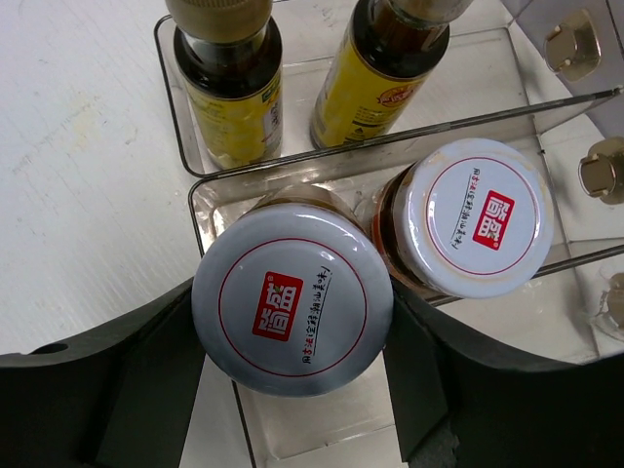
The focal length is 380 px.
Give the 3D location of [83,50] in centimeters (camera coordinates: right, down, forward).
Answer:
(-13.7, -11.4, 22.6)

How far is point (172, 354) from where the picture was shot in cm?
10.4

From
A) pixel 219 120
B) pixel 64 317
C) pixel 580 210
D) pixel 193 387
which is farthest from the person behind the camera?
pixel 580 210

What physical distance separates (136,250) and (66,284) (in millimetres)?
42

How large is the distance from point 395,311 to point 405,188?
0.163 ft

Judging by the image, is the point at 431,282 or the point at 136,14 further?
the point at 136,14

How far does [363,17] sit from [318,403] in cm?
19.8

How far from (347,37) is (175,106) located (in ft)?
0.418

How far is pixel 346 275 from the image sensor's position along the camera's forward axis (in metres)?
0.106

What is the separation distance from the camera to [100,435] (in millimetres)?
70

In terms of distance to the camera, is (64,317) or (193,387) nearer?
(193,387)

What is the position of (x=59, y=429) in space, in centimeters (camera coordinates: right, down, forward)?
(-4.1, 3.1, 6.1)

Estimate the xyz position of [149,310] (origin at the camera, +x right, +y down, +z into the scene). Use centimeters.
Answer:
(-4.4, 1.9, 10.2)

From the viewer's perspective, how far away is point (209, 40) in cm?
10.9

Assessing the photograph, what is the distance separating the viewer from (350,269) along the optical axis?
106mm

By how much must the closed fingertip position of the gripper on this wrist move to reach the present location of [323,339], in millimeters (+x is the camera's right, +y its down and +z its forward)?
(9, 12, -42)

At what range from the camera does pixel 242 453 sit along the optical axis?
0.714ft

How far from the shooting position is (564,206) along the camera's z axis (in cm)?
24.6

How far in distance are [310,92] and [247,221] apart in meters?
0.163

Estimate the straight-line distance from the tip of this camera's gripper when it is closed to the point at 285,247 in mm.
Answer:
48

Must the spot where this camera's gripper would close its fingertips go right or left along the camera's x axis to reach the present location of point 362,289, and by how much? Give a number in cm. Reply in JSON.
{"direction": "right", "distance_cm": 2.0}

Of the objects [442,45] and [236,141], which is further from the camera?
[236,141]

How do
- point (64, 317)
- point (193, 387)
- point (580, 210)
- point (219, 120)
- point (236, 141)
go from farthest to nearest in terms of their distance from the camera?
point (580, 210) → point (64, 317) → point (236, 141) → point (219, 120) → point (193, 387)

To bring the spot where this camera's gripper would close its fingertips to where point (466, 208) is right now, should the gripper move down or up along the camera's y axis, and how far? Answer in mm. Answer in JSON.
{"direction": "up", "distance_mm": 28}

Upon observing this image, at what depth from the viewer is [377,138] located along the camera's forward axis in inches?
7.78

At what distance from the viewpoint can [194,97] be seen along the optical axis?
0.142 metres

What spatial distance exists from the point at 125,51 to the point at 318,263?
8.21 inches
